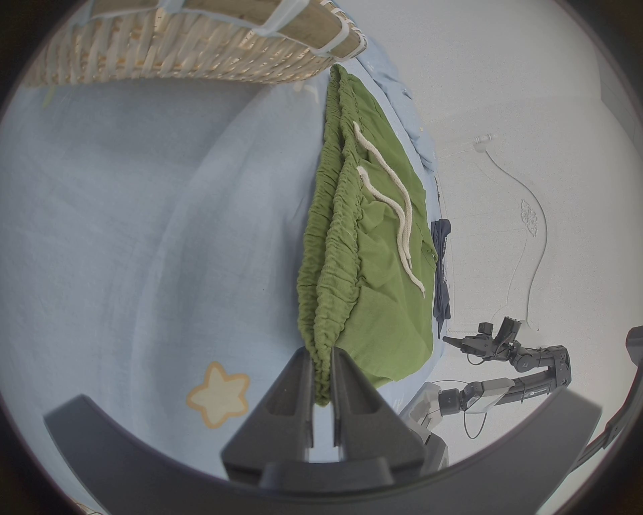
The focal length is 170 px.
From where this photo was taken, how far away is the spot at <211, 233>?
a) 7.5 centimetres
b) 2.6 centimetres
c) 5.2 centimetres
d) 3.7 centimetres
a

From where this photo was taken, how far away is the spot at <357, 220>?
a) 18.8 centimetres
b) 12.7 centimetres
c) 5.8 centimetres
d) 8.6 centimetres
b

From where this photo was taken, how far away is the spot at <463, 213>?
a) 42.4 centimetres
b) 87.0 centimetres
b

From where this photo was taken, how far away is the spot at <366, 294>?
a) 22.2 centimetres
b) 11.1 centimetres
b

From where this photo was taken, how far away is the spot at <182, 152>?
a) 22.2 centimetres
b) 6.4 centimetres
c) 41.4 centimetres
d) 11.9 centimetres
b

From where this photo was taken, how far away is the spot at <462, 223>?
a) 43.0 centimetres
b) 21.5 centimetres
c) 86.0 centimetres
c

